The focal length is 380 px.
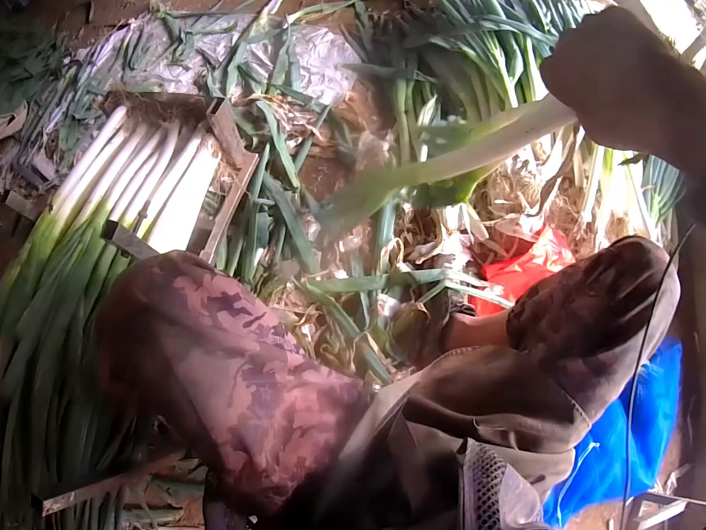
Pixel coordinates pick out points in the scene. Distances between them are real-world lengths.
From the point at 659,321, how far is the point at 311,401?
1.465 ft

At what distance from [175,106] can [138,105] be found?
0.10 m

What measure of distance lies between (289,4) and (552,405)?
1496 millimetres

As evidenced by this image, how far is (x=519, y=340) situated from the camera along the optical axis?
1.802 feet

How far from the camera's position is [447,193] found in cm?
55.2

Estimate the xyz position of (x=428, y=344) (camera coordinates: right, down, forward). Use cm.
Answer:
(15.8, 16.5, 76.4)

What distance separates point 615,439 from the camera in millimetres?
621

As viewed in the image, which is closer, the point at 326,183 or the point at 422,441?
the point at 422,441

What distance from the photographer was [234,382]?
0.36m

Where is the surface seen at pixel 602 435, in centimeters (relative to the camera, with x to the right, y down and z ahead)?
(56.6, 36.7, 64.2)

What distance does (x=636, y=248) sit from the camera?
36.1cm

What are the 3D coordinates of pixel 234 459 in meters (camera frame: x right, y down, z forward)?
(-0.126, 0.203, 0.343)

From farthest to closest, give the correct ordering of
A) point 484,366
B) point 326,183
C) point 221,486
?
point 326,183 → point 484,366 → point 221,486

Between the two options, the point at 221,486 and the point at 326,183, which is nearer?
the point at 221,486

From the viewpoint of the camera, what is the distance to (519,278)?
0.78 m

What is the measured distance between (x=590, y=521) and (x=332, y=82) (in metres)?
1.43

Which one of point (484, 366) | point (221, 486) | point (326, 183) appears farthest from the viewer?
point (326, 183)

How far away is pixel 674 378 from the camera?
2.251 feet

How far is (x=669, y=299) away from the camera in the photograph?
338 millimetres

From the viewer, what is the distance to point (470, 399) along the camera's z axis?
47.0 cm

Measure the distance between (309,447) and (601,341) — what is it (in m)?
0.37

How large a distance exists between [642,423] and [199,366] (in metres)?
0.97
